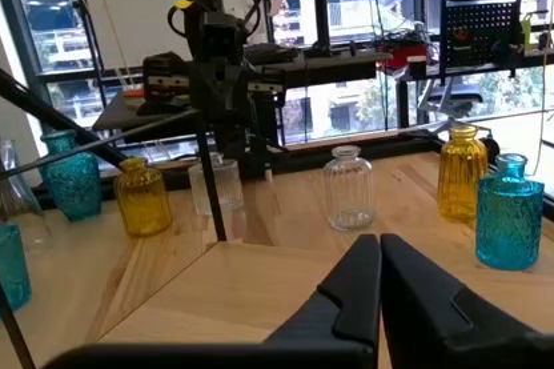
From this vantage point, how far off is the small vase at (71, 175)?
=> 0.616m
What would a ruler say the amber vase at (139, 185) is, lengthwise?
=> 0.103m
Quick check: how far is the amber vase at (139, 185) from the small vase at (71, 175)?
=> 0.135m
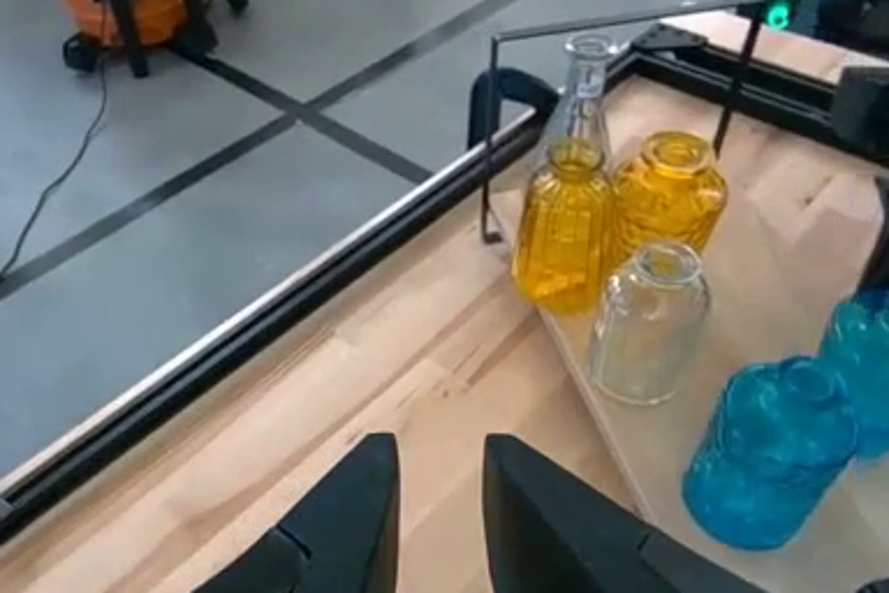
From this vantage point, how far off is the blue vase at (774, 455)?
=> 0.342m
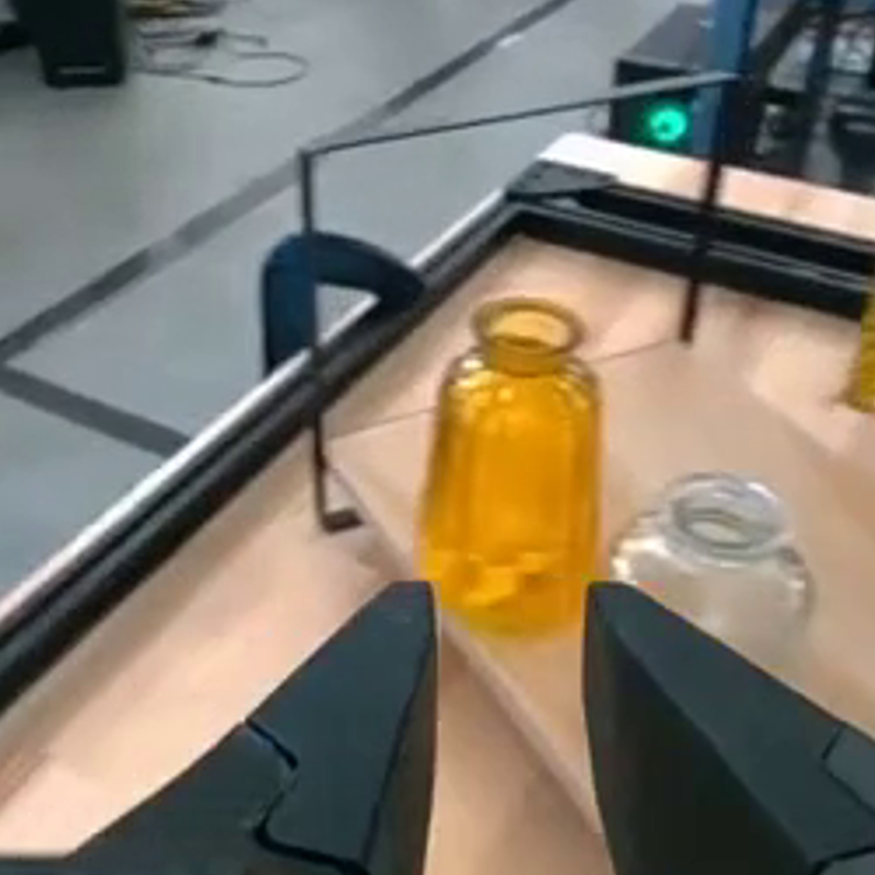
From this vantage point, how far off is the amber vase at (509, 502)?
=> 0.381m
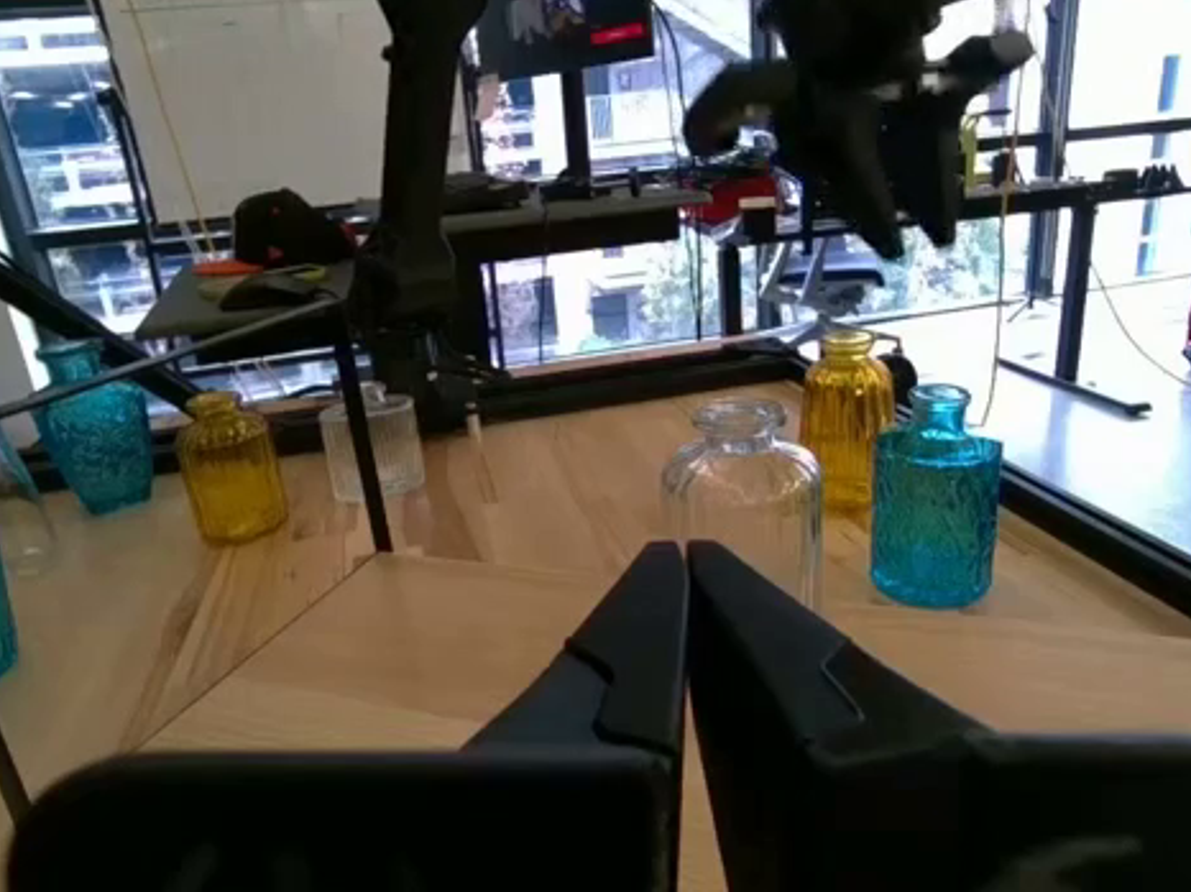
From this vantage point, how far off is the amber vase at (223, 446)?
=> 0.562m
